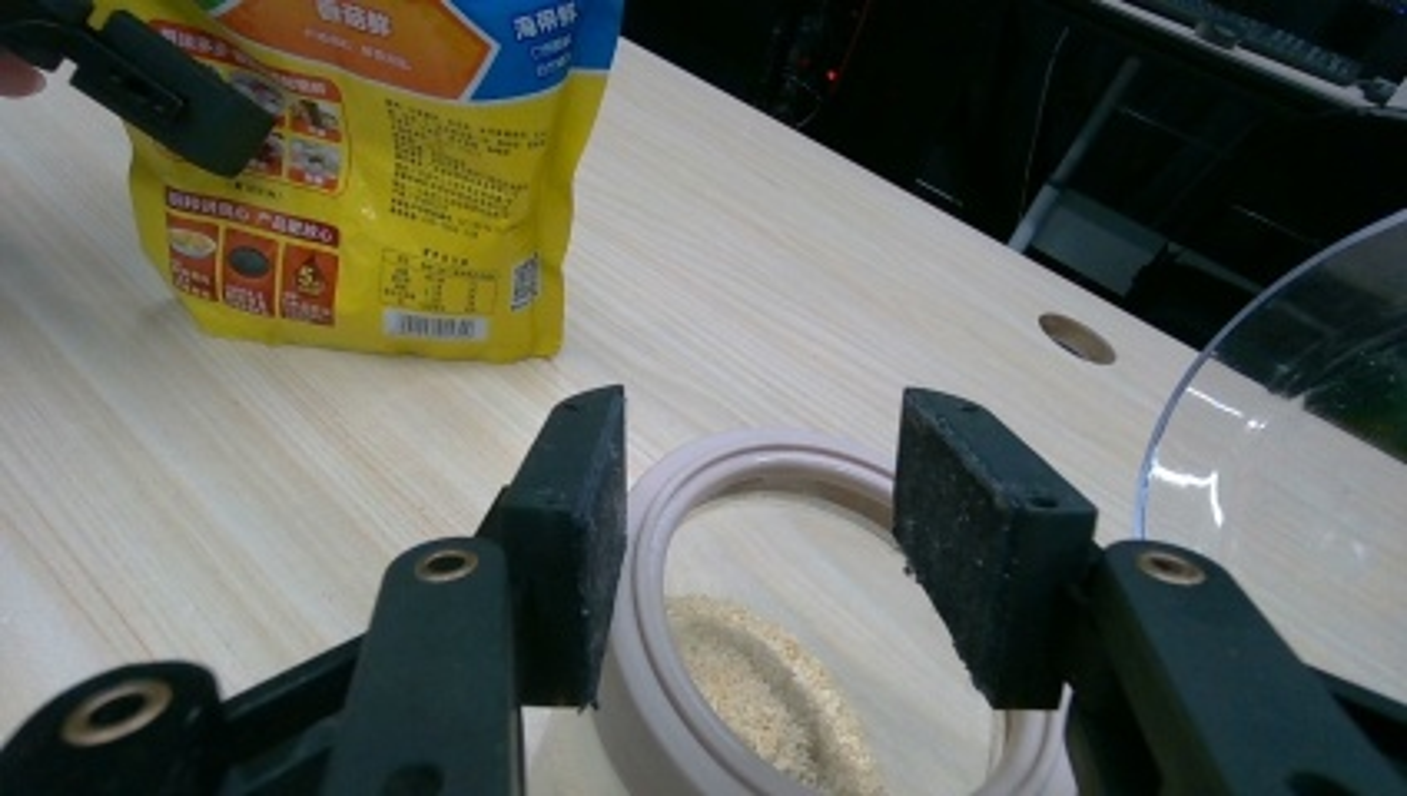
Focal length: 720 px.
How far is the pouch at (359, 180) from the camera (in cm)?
21.9
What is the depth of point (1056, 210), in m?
1.555
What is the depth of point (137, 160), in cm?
21.6
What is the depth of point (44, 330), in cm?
22.4
